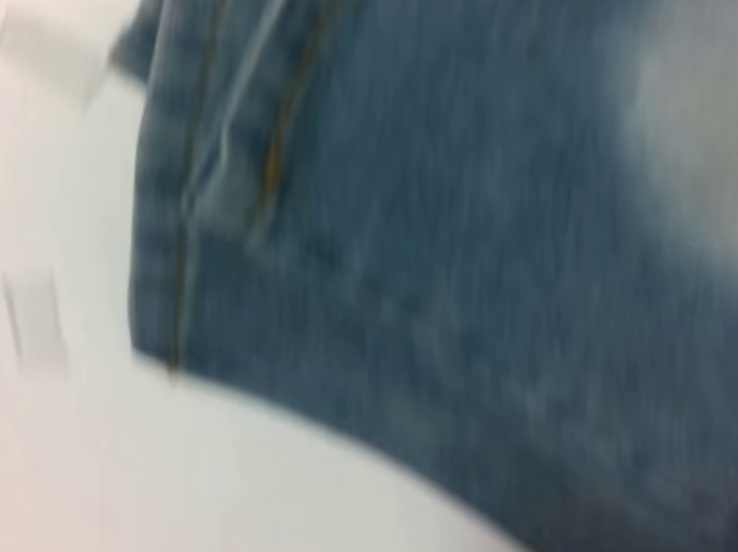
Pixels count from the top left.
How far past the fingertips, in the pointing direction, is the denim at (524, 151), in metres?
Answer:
0.164
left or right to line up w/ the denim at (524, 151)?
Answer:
right
